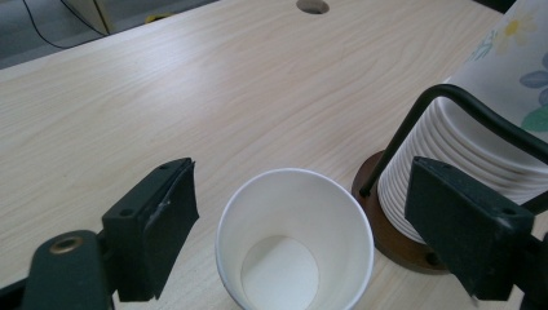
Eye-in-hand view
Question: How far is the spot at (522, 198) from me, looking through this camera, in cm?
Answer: about 13.1 cm

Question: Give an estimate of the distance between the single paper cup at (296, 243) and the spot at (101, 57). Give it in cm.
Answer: about 29.1 cm

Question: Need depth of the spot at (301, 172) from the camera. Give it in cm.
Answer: about 14.5 cm

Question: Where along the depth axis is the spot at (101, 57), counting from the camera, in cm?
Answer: about 31.0 cm

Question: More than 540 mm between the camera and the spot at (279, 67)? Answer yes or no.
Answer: no

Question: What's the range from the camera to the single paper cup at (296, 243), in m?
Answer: about 0.207 m

